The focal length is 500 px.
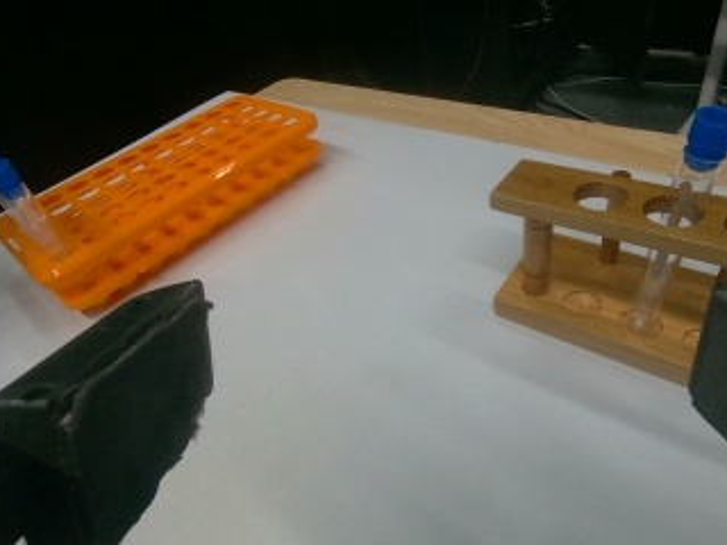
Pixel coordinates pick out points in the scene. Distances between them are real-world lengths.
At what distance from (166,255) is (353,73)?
141.8 centimetres

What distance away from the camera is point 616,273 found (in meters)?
0.266

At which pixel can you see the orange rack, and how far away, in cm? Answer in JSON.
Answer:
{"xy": [166, 180], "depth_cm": 40.3}

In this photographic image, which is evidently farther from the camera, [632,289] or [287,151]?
[287,151]

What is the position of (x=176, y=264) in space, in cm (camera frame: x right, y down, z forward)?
(-14.4, -0.6, 39.2)

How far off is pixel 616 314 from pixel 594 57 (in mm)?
2097

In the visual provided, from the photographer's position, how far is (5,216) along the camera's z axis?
1.308ft

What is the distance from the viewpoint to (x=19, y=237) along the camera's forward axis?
372mm

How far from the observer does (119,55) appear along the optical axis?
42.61 inches

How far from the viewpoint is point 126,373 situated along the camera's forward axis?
6.6cm

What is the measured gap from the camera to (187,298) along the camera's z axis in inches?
3.16

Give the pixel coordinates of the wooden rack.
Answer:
[600,210]

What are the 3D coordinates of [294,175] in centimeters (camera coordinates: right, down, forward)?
(-6.2, -8.8, 45.6)

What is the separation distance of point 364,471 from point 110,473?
184 millimetres

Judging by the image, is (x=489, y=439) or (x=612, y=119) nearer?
(x=489, y=439)

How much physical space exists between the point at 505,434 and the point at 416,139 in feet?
1.006

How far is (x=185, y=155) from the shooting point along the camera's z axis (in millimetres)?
422

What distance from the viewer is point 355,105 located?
23.48 inches

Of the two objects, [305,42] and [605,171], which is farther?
[305,42]
